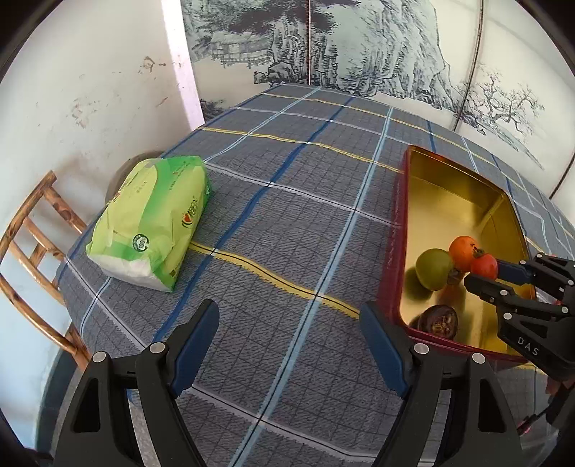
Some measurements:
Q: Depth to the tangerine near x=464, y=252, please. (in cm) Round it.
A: 17 centimetres.
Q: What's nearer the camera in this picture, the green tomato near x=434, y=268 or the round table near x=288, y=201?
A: The green tomato.
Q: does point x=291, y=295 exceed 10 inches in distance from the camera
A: Nope.
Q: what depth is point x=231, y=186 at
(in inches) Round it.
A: 10 inches.
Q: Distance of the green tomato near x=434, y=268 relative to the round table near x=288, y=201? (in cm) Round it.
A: 16 centimetres.
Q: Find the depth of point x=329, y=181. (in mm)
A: 257 millimetres.
